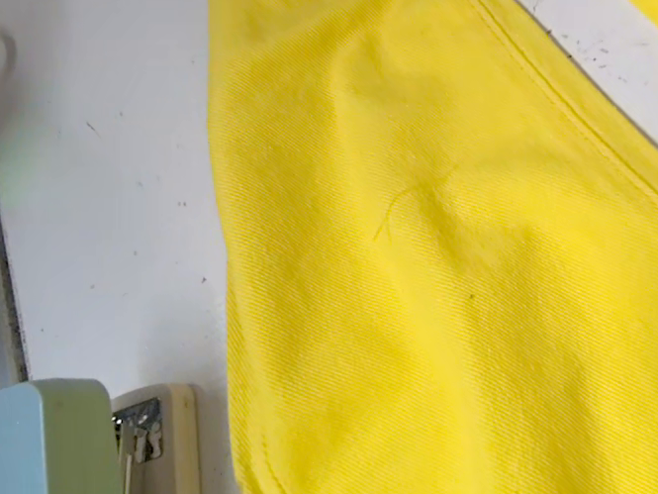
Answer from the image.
- Guess how far the spot at [635, 148] is from the lens. A rough figure will do.
- I'd say 22 cm.
- Range to the spot at [313, 416]? A rough figure will do.
- Estimated at 25 cm.
- Is the spot at [304, 421] farther from the camera than the spot at [65, 107], or is it the other way around?
- That would be the spot at [65, 107].
- Is the separation between the spot at [449, 300] and the camera under 40 cm? Return a boolean.
- true
